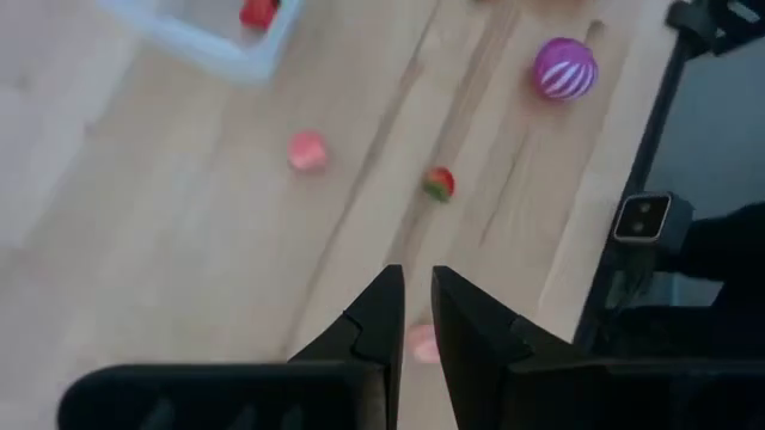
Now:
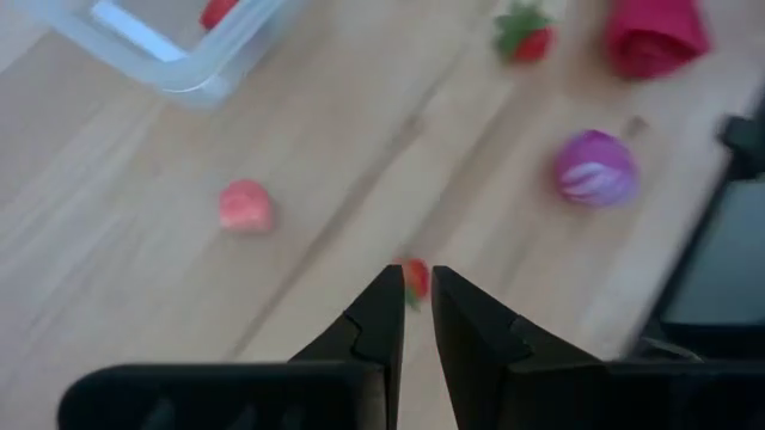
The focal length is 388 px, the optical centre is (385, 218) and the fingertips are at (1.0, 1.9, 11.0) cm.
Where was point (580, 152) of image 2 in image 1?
[550, 57]
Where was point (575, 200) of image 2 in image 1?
[554, 97]
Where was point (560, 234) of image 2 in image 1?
[546, 130]
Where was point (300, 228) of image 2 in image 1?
[348, 165]
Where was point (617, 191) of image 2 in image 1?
[587, 84]
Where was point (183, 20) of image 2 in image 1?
[227, 18]
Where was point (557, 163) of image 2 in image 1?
[535, 70]
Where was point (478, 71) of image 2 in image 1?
[458, 10]
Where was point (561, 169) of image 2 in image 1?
[538, 74]
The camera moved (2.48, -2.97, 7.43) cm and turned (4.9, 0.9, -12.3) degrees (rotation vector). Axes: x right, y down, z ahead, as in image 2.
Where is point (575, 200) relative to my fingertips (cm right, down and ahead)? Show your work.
Same point in image 1: (554, 97)
Lens distortion: small
Corrected for the turn = (554, 97) rotated by (-4.9, -0.9, 12.3) degrees = (562, 170)
Shift in y = 170 - 200 = -30 px
Pixels from centre = 170 - 218 = -48 px
Depth = (focal length × move down - pixels from centre × move ahead) / shift = (388 × (-2.97) - (-48) × 7.43) / (-30) = (-1152.36 - (-356.64)) / (-30) = -795.72 / (-30) = 26.5 cm
Right of the camera = (x - centre x) × depth / focal length = (575 - 385) × 26.5 / 388 = 13.0 cm
Down from the camera = (y - centre y) × depth / focal length = (200 - 218) × 26.5 / 388 = -1.2 cm
Offset = (right, down, depth) - fingertips = (13.0, -1.2, 26.5) - (1.0, 1.9, 11.0) = (12.0, -3.1, 15.5) cm
Between the fingers? no
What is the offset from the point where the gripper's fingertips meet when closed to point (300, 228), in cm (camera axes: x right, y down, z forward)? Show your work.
Same point in image 1: (348, 165)
Lens distortion: small
Corrected for the turn = (348, 165) rotated by (-4.9, -0.9, 12.3) degrees = (351, 191)
Shift in x = 351 - 300 = 51 px
Pixels from centre = 351 - 385 = -34 px
Depth = (focal length × move right - pixels from centre × move ahead) / shift = (388 × 2.48 - (-34) × 7.43) / 51 = (962.24 - (-252.62)) / 51 = 1214.86 / 51 = 23.8 cm
Right of the camera = (x - centre x) × depth / focal length = (300 - 385) × 23.8 / 388 = -5.2 cm
Down from the camera = (y - centre y) × depth / focal length = (228 - 218) × 23.8 / 388 = 0.6 cm
Offset = (right, down, depth) - fingertips = (-5.2, 0.6, 23.8) - (1.0, 1.9, 11.0) = (-6.2, -1.3, 12.8) cm
Between the fingers? no
